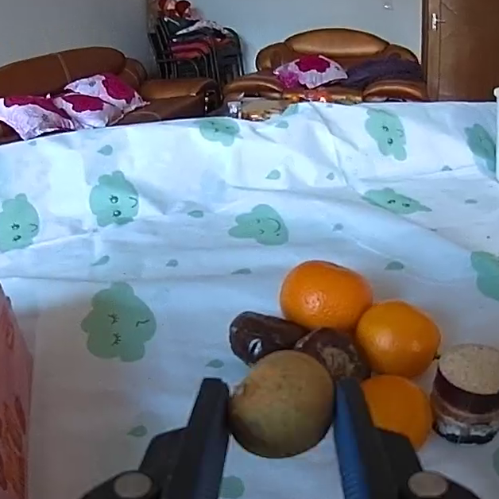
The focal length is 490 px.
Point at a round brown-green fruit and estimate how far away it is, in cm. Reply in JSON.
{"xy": [283, 407], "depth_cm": 10.9}
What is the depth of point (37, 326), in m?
0.264
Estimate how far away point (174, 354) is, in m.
0.243
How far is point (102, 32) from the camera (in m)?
3.508
